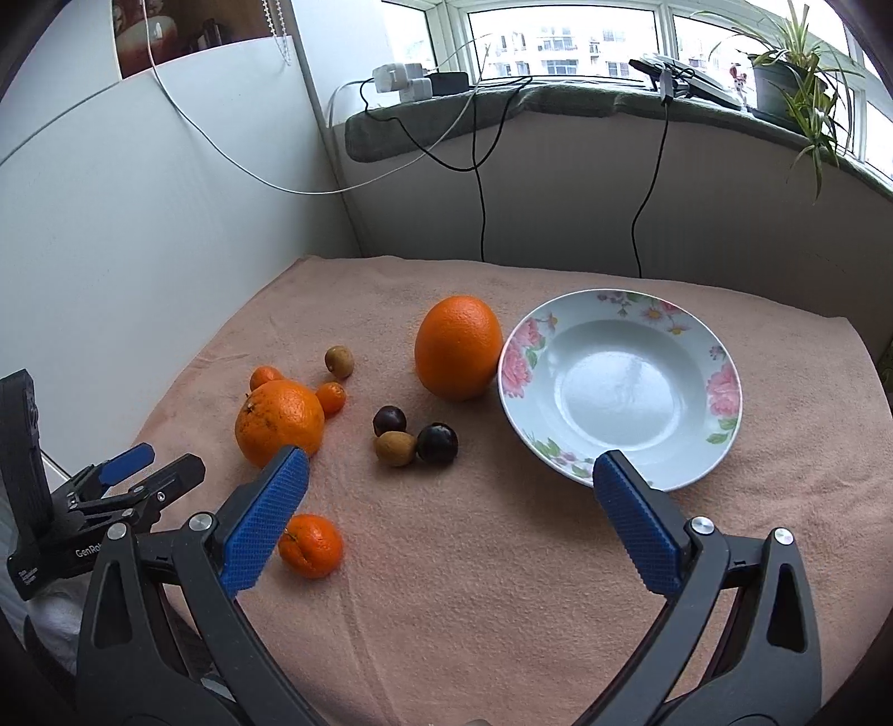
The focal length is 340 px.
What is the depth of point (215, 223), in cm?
35.4
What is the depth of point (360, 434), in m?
0.25
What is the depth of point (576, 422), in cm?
22.2
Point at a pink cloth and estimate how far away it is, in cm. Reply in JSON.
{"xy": [485, 591], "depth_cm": 15.5}
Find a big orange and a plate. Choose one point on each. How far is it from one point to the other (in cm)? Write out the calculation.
Big orange: pixel (460, 334), depth: about 22.7 cm
Plate: pixel (600, 371), depth: about 24.7 cm
Offset across the image: about 11.2 cm
Depth offset = 24.7 - 22.7 = 2.0 cm
Distance = sqrt(offset across the image^2 + depth offset^2) = sqrt(11.2^2 + 2.0^2) = 11.4 cm
